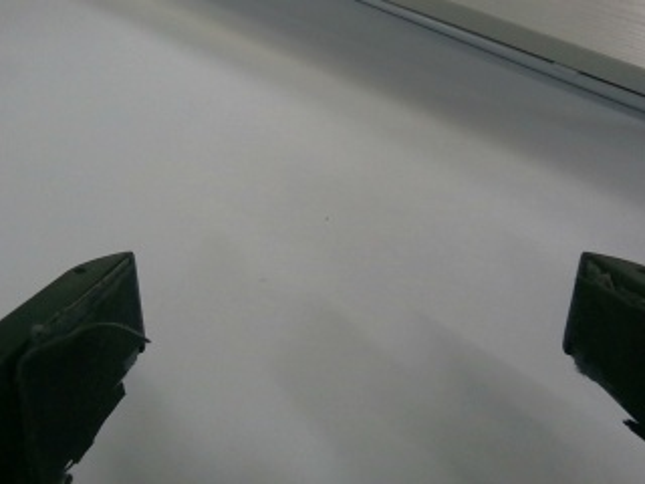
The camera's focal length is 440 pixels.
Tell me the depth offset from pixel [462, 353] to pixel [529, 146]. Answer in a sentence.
The depth gap between pixel [462, 353] and the farther pixel [529, 146] is 3.6 cm.
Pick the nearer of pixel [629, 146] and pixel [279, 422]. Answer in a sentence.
Comparing pixel [629, 146] with pixel [279, 422], the nearer to the camera is pixel [279, 422].
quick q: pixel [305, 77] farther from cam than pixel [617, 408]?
Yes
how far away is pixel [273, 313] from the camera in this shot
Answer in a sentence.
From the viewpoint of this photo, pixel [273, 313] is 14.0 cm away.
